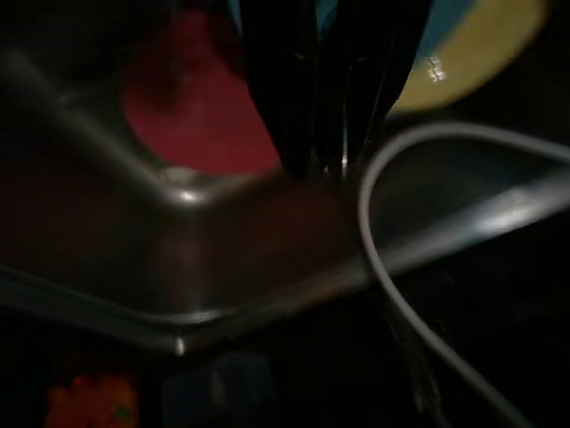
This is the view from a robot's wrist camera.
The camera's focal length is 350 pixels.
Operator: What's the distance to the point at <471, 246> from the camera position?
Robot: around 14.8 in
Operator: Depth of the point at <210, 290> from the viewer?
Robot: around 16.8 in
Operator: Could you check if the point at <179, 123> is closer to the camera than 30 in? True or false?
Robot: true
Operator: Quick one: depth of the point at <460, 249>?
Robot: around 14.8 in
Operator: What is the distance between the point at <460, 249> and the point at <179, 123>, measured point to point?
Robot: around 13.3 in
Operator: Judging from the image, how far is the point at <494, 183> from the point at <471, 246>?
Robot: around 2.8 in
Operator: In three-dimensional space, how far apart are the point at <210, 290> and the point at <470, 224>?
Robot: around 11.8 in
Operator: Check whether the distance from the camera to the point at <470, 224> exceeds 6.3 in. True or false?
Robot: true
